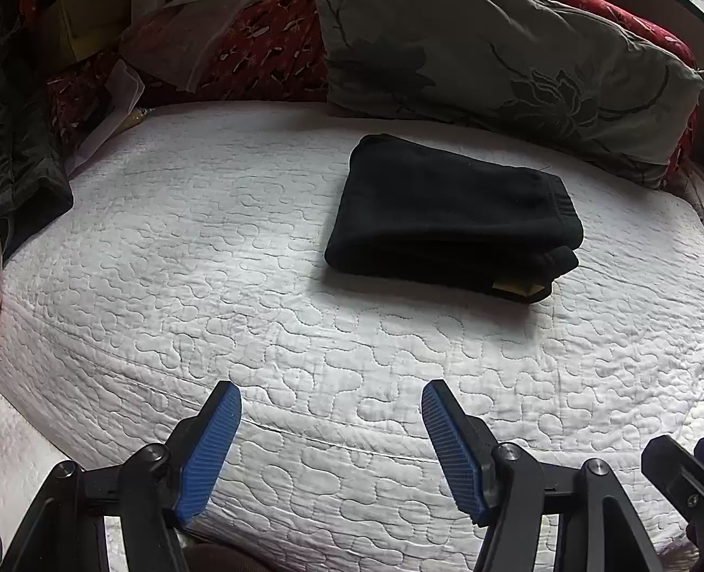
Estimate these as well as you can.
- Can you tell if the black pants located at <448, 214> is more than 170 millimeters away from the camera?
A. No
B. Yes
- B.
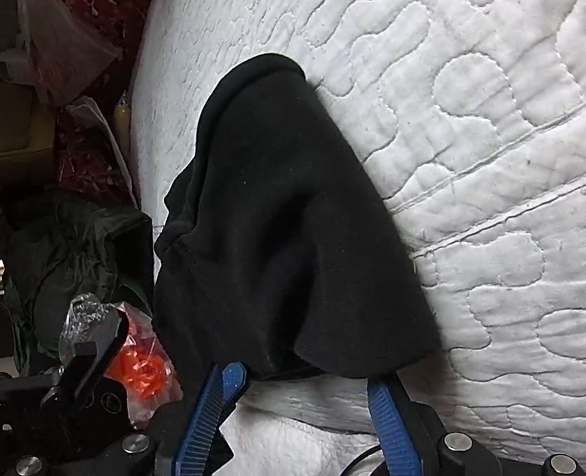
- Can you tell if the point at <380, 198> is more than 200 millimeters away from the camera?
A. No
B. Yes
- A.
